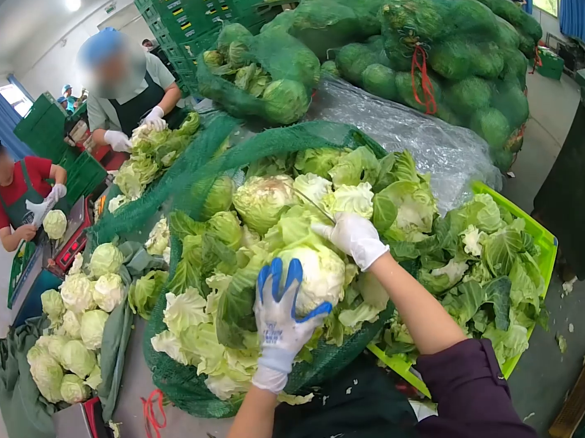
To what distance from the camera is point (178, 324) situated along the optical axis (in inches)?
19.24

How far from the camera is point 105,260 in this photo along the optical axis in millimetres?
636

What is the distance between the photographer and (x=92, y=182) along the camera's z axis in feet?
5.665

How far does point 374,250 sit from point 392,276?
0.053 metres

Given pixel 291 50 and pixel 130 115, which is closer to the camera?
pixel 291 50

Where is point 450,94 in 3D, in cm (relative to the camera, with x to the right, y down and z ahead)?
(52.1, -41.2, 64.1)

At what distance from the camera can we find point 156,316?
531 mm

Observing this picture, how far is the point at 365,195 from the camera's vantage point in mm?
516

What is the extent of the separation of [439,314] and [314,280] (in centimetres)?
20.5

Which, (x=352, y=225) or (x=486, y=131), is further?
(x=486, y=131)

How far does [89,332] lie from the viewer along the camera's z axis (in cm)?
49.8

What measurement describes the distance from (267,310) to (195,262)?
28.5cm

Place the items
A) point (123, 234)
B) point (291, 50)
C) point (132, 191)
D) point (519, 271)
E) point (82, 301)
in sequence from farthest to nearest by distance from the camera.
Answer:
point (132, 191) → point (123, 234) → point (291, 50) → point (82, 301) → point (519, 271)

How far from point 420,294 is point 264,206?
34.1 centimetres

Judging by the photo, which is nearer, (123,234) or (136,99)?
(123,234)

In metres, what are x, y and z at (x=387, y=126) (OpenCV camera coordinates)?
(0.307, -0.301, 0.741)

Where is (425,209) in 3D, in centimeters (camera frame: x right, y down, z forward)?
(29.6, -2.4, 51.2)

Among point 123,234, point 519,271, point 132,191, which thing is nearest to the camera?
point 519,271

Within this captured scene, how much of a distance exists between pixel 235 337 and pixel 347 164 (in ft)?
1.379

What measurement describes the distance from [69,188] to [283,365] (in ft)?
8.377

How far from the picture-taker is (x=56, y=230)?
0.793 meters

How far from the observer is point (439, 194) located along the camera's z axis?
0.574m

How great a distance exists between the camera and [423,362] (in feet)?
0.952
